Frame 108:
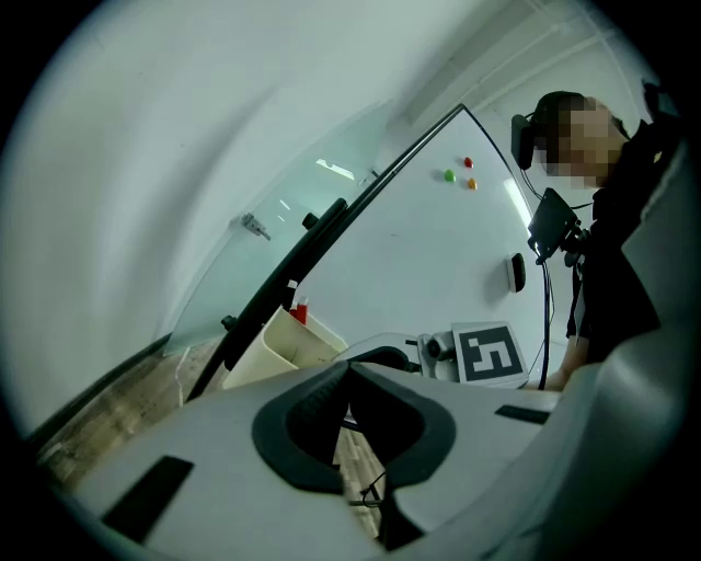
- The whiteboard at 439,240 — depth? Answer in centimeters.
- It's roughly 29.3 centimeters from the lens.
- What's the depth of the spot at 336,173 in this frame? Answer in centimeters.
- Depth: 97.0 centimeters.
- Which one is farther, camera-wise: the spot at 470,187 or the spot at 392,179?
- The spot at 470,187 is deeper.
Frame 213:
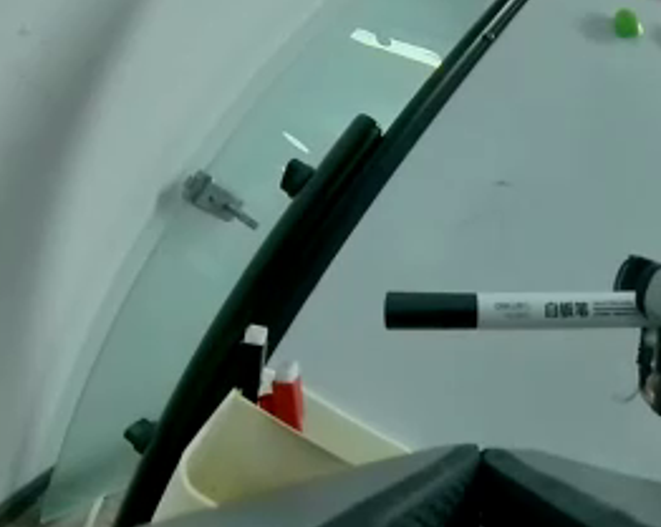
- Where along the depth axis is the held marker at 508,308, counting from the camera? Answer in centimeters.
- The camera is 12.9 centimeters from the held marker at 508,308.
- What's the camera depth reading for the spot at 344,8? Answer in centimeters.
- It's about 96.0 centimeters away.
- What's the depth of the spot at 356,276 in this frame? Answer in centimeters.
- That's 24.6 centimeters.
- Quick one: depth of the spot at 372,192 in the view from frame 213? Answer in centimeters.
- 24.6 centimeters or so.
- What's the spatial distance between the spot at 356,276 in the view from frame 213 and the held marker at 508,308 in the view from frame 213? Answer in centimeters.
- The distance is about 12.7 centimeters.
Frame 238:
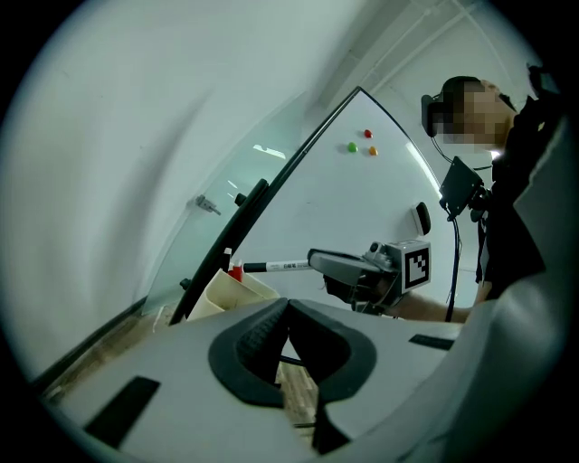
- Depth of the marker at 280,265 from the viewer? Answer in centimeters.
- Looks like 19.9 centimeters.
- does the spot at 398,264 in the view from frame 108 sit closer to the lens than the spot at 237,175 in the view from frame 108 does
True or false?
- True.
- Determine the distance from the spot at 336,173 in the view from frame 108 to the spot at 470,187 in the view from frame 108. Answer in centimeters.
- It comes to 89.8 centimeters.
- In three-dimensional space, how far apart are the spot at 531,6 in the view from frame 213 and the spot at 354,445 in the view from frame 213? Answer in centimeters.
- Estimated: 35.4 centimeters.
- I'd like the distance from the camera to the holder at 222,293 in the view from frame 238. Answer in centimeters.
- It's 19.0 centimeters away.
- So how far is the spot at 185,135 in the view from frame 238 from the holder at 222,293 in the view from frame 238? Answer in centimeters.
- My estimate is 58.0 centimeters.
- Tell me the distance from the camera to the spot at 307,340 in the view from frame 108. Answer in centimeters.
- About 19.8 centimeters from the camera.
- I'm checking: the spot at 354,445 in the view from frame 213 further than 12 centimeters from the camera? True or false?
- True.
